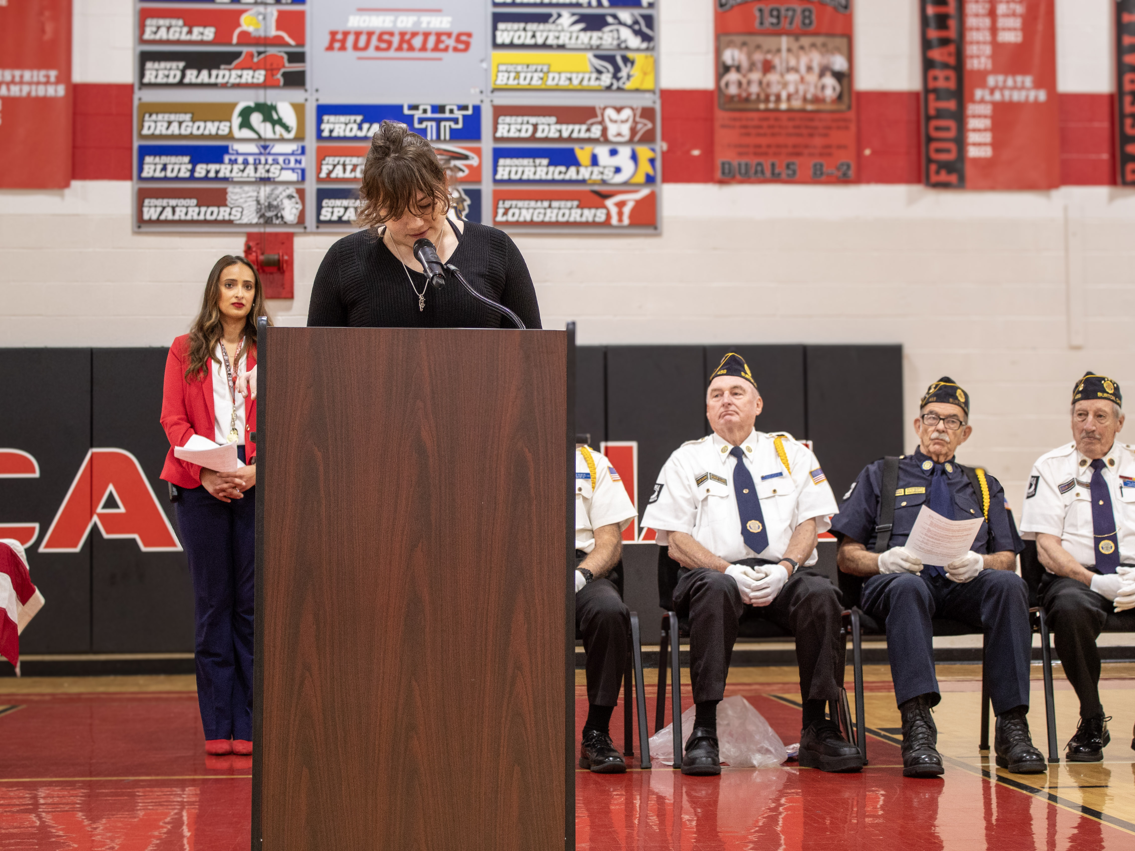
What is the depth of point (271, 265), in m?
6.348
